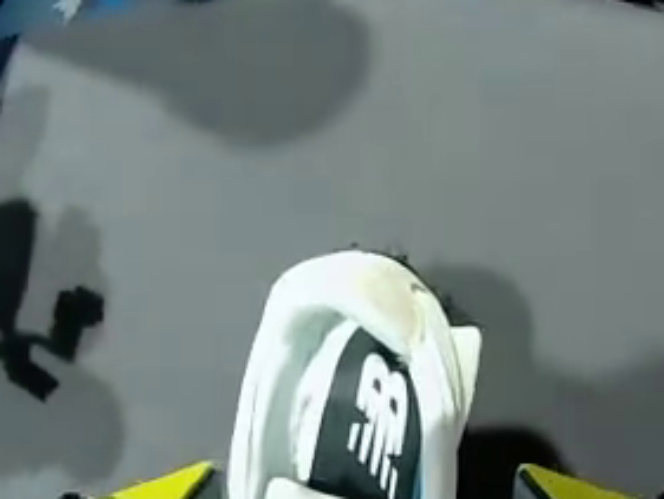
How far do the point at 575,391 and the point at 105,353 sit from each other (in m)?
0.281

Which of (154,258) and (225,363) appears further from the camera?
(154,258)

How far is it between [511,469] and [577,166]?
168mm

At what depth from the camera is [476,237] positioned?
0.258 meters

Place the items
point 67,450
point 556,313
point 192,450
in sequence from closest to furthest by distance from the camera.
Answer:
point 556,313 → point 192,450 → point 67,450

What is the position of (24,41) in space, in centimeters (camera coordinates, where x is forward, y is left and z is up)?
(43.5, 33.8, 22.9)

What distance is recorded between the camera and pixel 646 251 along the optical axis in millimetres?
231

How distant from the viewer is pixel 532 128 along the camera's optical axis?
267 mm

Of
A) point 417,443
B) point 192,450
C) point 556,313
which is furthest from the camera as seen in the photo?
point 192,450

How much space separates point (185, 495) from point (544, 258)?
0.711 ft

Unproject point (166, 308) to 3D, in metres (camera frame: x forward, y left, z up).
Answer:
(0.295, 0.102, -0.035)

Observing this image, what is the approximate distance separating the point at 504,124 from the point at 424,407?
184mm

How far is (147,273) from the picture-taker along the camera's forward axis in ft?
1.002

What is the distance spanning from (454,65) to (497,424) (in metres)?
0.213

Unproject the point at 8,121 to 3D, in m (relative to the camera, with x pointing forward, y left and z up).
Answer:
(0.399, 0.314, 0.128)

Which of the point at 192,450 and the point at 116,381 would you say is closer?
the point at 192,450

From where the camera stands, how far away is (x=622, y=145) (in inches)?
9.86

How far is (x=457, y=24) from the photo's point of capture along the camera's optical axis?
0.300 m

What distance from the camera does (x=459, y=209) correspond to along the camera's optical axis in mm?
265

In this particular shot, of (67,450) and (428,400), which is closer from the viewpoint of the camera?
(428,400)

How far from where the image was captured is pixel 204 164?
0.316m

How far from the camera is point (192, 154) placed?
32.1 cm

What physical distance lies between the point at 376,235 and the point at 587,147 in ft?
0.432
